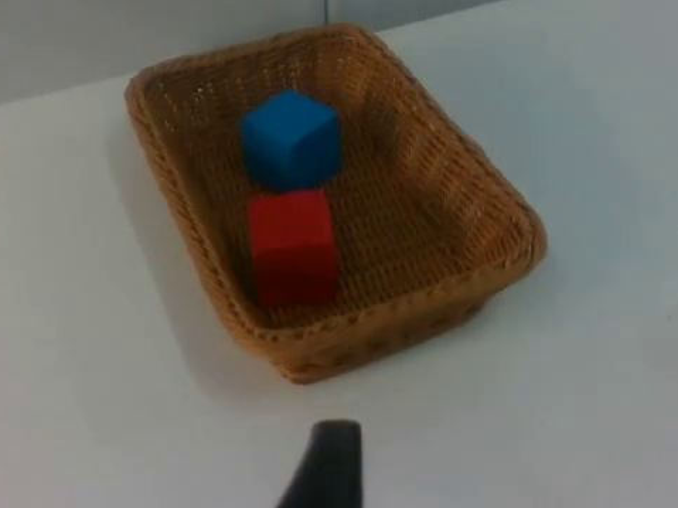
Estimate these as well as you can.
point <293, 355> distance from lens: 18 inches
distance from camera to point <573, 321>: 21 inches
point <242, 91> range from camera: 26 inches
point <347, 413> observed depth: 20 inches
point-to-point distance point <661, 174>–point <573, 321>: 7 inches
point <74, 275> / point <347, 413> distance: 8 inches
